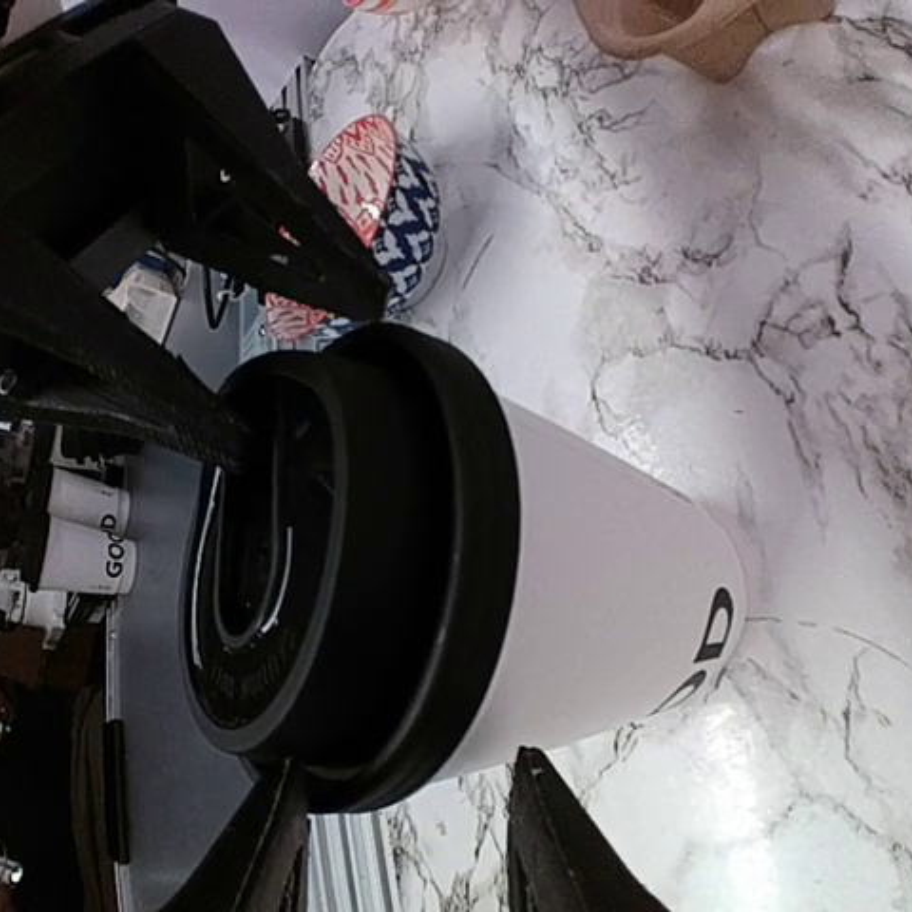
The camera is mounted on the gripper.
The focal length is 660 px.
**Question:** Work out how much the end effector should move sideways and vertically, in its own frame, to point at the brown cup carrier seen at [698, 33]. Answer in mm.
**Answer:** Right by 87 mm and up by 132 mm.

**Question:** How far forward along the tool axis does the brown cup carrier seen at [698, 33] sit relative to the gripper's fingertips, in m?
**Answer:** 0.129 m.

